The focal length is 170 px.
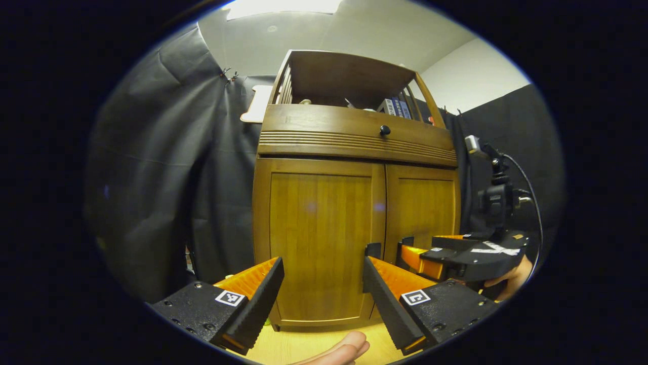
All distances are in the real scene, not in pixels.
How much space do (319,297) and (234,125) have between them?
0.84 meters

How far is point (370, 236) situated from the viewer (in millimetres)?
296

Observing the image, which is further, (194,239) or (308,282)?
(194,239)

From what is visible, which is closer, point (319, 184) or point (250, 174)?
point (319, 184)

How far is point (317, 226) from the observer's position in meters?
0.29

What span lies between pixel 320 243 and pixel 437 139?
425mm

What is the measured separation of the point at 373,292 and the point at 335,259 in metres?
0.20

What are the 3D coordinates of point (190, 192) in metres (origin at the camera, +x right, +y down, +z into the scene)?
(-0.509, 0.031, 0.468)

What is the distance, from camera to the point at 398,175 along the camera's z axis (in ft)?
1.06

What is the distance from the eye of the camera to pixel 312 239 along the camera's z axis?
0.28 metres

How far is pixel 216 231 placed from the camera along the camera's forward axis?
1.887 ft

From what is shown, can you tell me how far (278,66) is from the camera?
768 millimetres

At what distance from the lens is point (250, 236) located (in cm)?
62.4

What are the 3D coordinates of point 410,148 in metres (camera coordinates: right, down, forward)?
(0.207, -0.098, 0.334)

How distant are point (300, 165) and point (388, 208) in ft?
0.65

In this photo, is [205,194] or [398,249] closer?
[398,249]

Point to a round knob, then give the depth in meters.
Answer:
[385,130], 0.317 meters

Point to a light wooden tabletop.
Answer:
(283,347)

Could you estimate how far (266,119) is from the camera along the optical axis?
310mm
